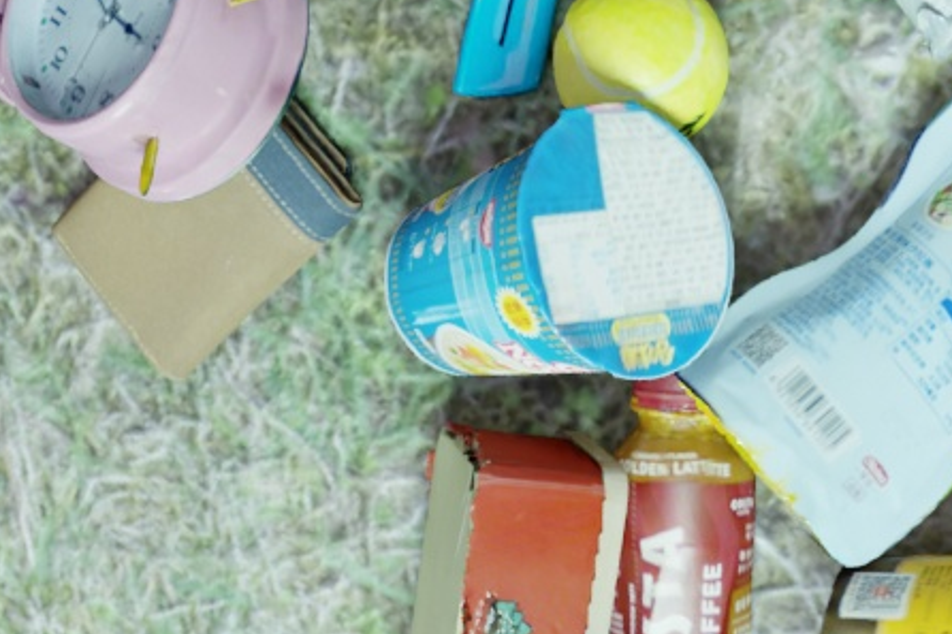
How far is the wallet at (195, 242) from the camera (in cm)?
80.0
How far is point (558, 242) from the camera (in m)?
0.677
